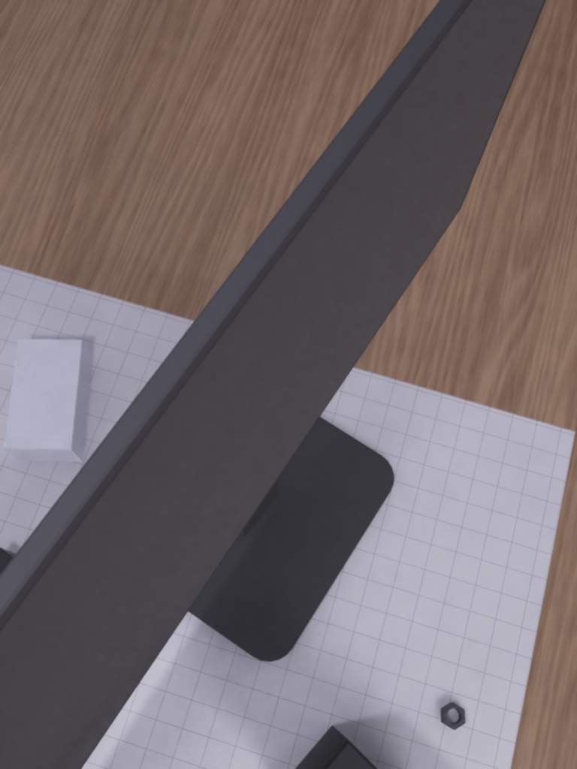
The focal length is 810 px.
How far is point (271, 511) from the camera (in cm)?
75.9
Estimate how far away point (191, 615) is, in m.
0.736
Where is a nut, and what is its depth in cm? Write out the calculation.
Pixel: (460, 714)
Opposite edges: (441, 716), (464, 715)
Apparent size = √((464 − 441)² + (716 − 715)²) = 23 px
Physical size ≈ 2.0 cm
Distance from the camera = focal length × physical size / apparent size = 810 × 2.0 / 23 = 70.4 cm
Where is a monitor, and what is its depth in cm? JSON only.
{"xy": [252, 413], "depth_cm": 40.6}
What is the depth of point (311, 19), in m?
1.763
